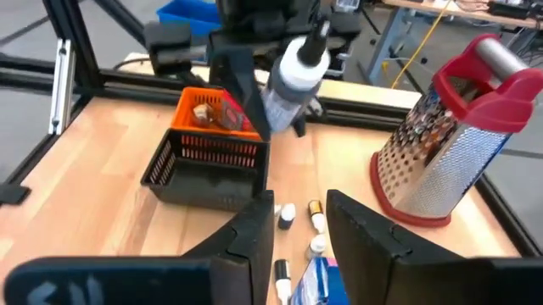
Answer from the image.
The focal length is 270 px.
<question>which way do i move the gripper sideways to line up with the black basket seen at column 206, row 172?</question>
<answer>Left</answer>
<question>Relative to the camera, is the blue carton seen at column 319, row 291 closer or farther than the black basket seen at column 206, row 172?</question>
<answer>Closer</answer>
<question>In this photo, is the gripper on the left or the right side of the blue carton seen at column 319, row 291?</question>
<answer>Left</answer>
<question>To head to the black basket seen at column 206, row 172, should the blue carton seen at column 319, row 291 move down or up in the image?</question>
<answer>Up</answer>
